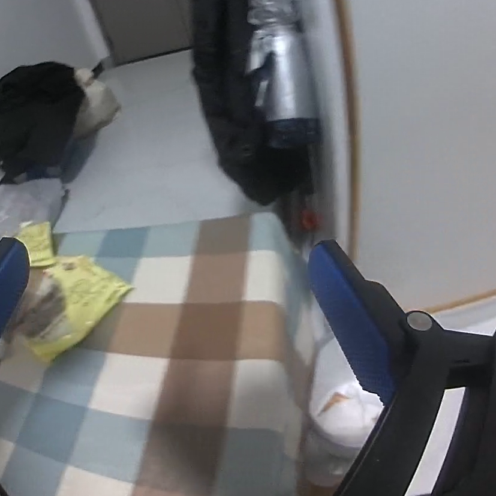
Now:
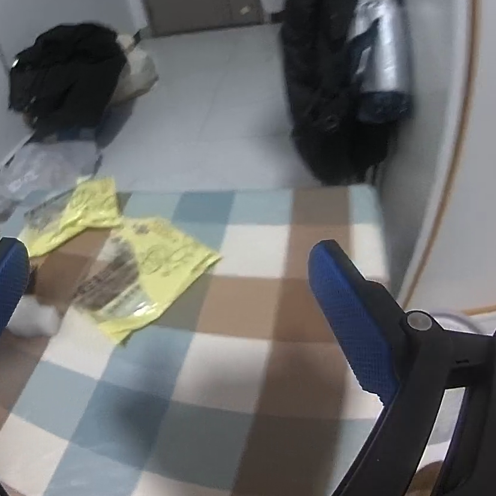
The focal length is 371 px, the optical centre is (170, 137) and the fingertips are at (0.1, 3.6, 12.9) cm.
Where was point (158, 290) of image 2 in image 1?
[79, 318]
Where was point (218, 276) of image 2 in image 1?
[130, 304]
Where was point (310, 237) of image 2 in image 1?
[213, 264]
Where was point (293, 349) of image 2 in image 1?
[188, 367]
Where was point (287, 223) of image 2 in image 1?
[192, 253]
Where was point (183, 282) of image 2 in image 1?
[99, 310]
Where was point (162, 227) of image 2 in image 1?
[86, 263]
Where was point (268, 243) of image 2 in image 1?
[174, 272]
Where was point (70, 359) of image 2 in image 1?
[14, 377]
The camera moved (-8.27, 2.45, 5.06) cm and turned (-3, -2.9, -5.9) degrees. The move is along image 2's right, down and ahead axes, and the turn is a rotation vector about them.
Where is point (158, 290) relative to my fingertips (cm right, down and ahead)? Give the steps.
Match in image 1: (79, 318)
Lens distortion: too large to triangulate
Depth by eye ≈ 30.1 cm
Right of the camera ≈ -1.0 cm
Down from the camera ≈ 13.2 cm
Offset = (right, down, depth) − fingertips = (-1.0, 13.2, 30.1) − (0.1, 3.6, 12.9) = (-1.1, 9.6, 17.2) cm
Between the fingers? no
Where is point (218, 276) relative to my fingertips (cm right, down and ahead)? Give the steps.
Match in image 1: (130, 304)
Lens distortion: too large to triangulate
Depth by eye ≈ 31.4 cm
Right of the camera ≈ 4.2 cm
Down from the camera ≈ 12.4 cm
Offset = (right, down, depth) − fingertips = (4.2, 12.4, 31.4) − (0.1, 3.6, 12.9) = (4.1, 8.8, 18.5) cm
Between the fingers? no
